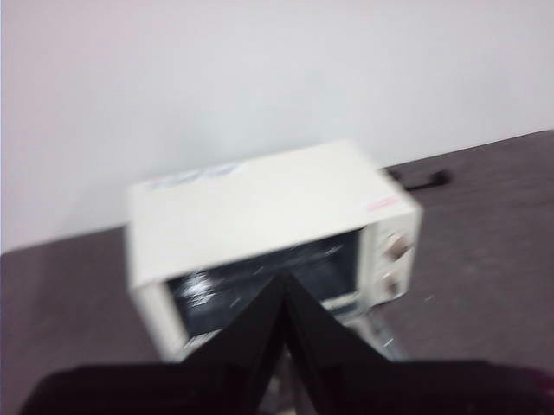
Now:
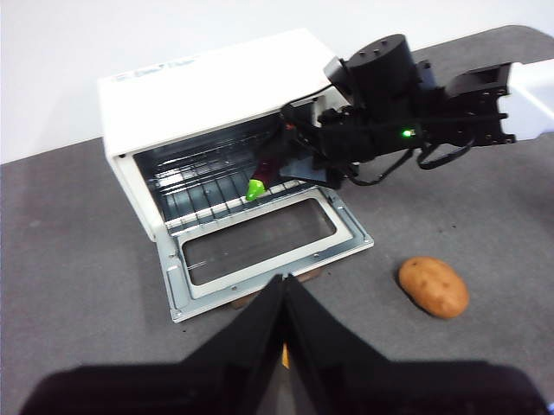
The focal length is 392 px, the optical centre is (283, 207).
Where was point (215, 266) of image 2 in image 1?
hidden
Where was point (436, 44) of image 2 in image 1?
[478, 148]
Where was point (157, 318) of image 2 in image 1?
out of view
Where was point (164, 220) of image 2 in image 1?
[185, 343]
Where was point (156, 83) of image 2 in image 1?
[193, 194]
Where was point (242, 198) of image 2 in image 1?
hidden
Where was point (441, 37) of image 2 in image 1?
[482, 142]
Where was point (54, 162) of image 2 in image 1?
[77, 251]
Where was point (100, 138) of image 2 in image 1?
[128, 228]
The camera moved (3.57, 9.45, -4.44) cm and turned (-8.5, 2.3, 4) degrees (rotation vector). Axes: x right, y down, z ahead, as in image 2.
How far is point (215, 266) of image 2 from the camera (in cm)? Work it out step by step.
In image 1: hidden, so can't triangulate
Estimated depth ~ 60.2 cm
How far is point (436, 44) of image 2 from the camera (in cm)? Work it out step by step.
In image 1: (478, 148)
Lens distortion: small
Without the rotation = (478, 148) rotated by (8.5, -2.3, -4) degrees = (459, 75)
Disparity in y = 75 - 44 = 31 px
Pixels from centre = 75 - 207 = -132 px
Depth = (focal length * move down - pixels from centre * move ahead) / disparity = (392 * 9.45 - (-132) * (-4.44)) / 31 = (3704.4 - 586.08) / 31 = 3118.32 / 31 = 100.6 cm
